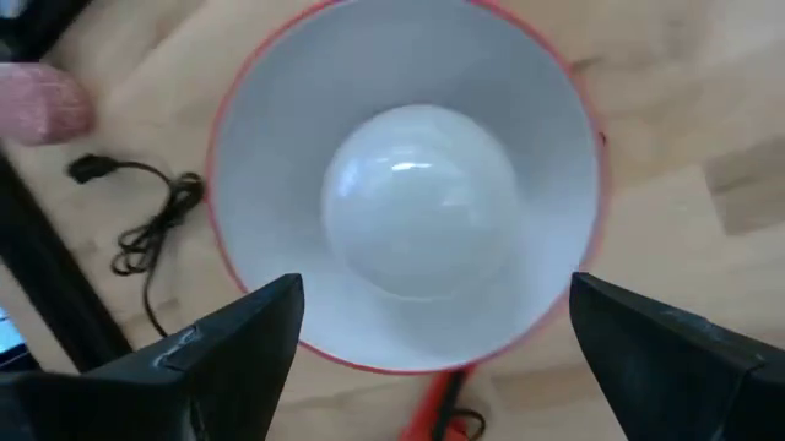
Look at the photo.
Moving the white lightbulb over to the small pink ball requires a horizontal shift in the frame to the left.
Looking at the image, the white lightbulb is positioned relative to the small pink ball in this vertical direction: down.
toward the white lightbulb, the camera-relative depth direction for the small pink ball: closer
